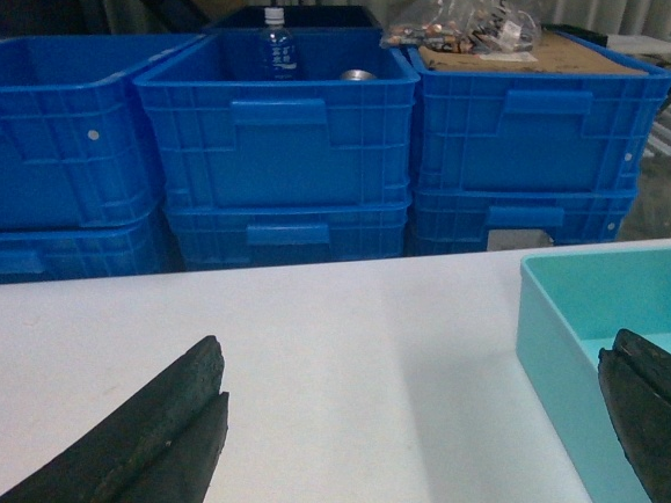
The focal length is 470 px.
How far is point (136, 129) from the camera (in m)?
0.53
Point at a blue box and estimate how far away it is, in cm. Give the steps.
Position in the image: (318, 138)
Edges: (153, 122), (409, 118)
Span in the image = sqrt((409 - 153)^2 + (122 - 118)^2) = 256 px
Real span ≈ 29.0 cm
Depth = focal length * real span / span in the image = 470 * 29.0 / 256 = 53.2 cm
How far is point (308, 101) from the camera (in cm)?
51.1
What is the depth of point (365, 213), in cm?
60.2
